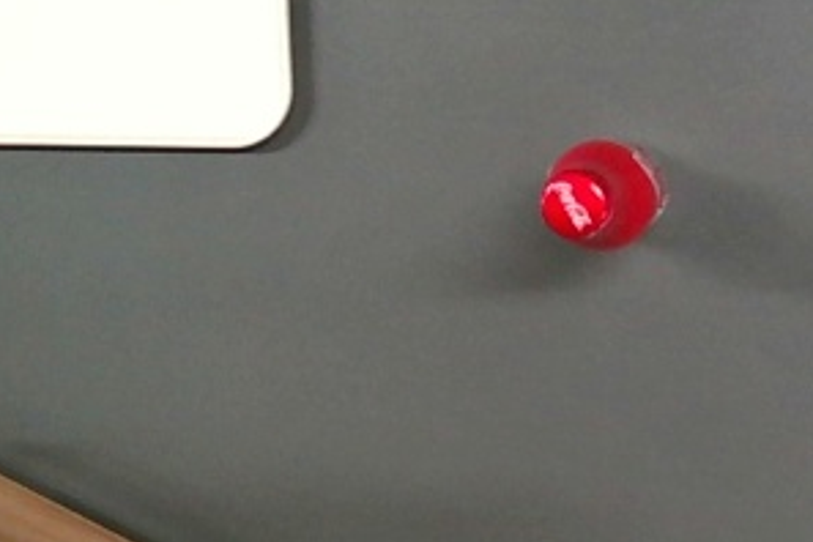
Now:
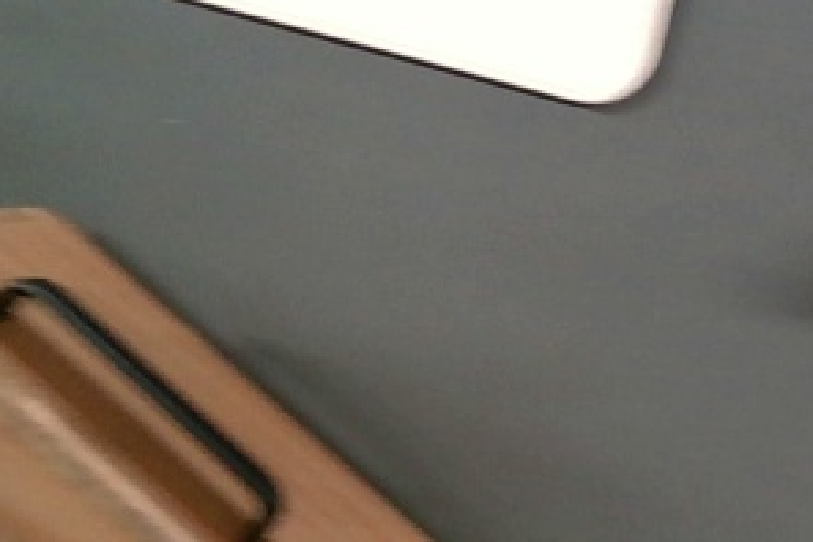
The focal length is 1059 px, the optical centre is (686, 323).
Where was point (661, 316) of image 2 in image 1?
[369, 323]
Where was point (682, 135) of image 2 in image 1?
[341, 153]
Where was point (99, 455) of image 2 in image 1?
out of view
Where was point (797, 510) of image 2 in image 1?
[544, 471]
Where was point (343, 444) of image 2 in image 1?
[119, 519]
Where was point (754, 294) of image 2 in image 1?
[446, 281]
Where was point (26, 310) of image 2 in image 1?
out of view
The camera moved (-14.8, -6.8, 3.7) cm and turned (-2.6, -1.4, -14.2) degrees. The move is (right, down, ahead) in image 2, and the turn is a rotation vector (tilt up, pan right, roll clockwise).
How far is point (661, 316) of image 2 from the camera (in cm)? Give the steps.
Match in image 1: (369, 323)
Lens distortion: small
Without the rotation = (369, 323) rotated by (2.6, 1.4, 14.2) degrees = (411, 201)
Shift in x = 411 - 661 = -250 px
Pixels from centre = 411 - 686 = -275 px
Depth = (focal length * move right - pixels from centre * move ahead) / shift = (1059 * (-14.8) - (-275) * 3.7) / (-250) = (-15673.2 - (-1017.5)) / (-250) = -14655.7 / (-250) = 58.6 cm
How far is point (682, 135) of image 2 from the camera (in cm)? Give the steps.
Match in image 1: (341, 153)
Lens distortion: small
Without the rotation = (341, 153) rotated by (2.6, 1.4, 14.2) degrees = (424, 28)
Shift in x = 424 - 682 = -258 px
Pixels from centre = 424 - 686 = -262 px
Depth = (focal length * move right - pixels from centre * move ahead) / shift = (1059 * (-14.8) - (-262) * 3.7) / (-258) = (-15673.2 - (-969.4)) / (-258) = -14703.8 / (-258) = 57.0 cm
